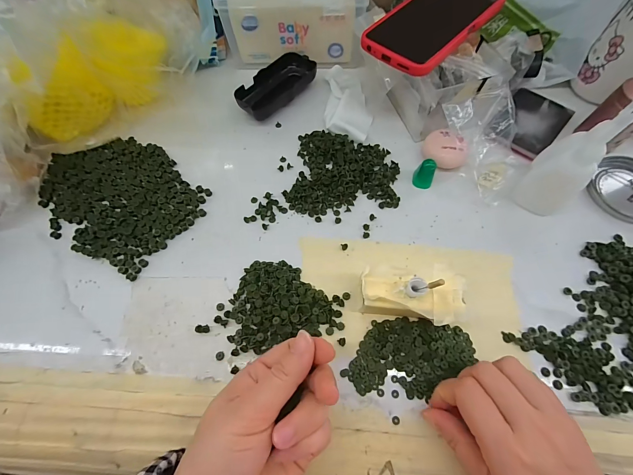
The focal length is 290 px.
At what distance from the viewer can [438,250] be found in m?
0.284

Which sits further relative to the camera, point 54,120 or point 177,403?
point 54,120

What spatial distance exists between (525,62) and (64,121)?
1.702ft

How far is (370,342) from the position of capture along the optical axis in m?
0.247

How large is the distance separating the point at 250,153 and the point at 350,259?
0.574 ft

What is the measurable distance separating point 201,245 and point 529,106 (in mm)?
419

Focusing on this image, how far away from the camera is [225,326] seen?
0.259 meters

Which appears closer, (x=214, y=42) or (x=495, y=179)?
(x=495, y=179)

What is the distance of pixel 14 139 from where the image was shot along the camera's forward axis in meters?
0.291

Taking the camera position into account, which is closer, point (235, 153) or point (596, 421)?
point (596, 421)

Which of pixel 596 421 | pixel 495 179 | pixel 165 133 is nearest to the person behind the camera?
pixel 596 421

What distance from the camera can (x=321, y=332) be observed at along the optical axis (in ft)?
0.834

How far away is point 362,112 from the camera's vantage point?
35.2 cm

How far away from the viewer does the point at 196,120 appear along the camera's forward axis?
0.372 metres

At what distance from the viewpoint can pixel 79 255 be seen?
0.289 m

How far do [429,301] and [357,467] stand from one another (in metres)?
0.135

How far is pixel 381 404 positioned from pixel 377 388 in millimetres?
12

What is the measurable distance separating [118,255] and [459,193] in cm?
35.6

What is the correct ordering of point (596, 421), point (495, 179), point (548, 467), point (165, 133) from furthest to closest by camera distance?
point (165, 133), point (495, 179), point (596, 421), point (548, 467)

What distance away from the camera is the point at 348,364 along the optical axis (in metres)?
0.243

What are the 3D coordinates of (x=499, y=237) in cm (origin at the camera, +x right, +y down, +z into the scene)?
(18.1, 0.0, 28.5)

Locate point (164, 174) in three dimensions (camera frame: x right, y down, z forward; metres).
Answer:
(-0.172, -0.071, 0.325)

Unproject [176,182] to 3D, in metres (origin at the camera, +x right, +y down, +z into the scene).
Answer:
(-0.156, -0.061, 0.321)
